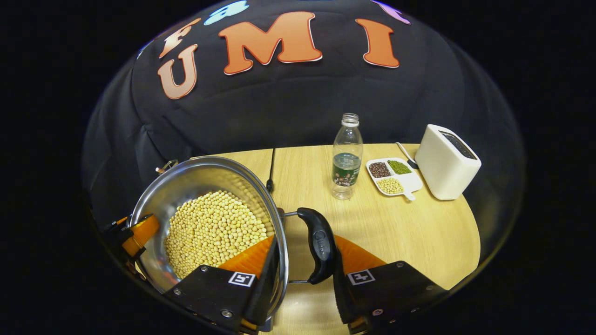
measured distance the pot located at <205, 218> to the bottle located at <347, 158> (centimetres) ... 27
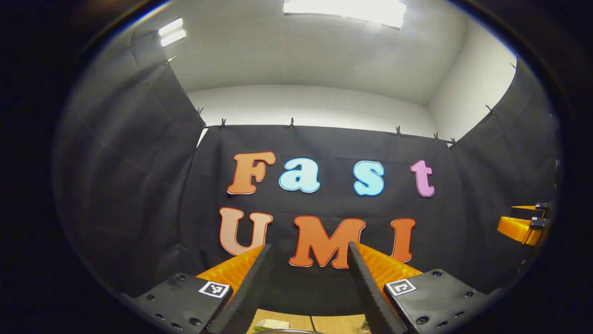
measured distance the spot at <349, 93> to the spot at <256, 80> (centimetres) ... 139
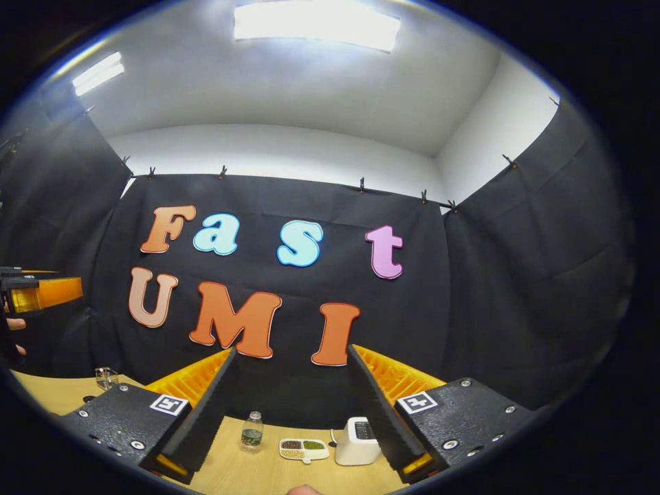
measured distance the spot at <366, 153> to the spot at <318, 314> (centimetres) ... 213
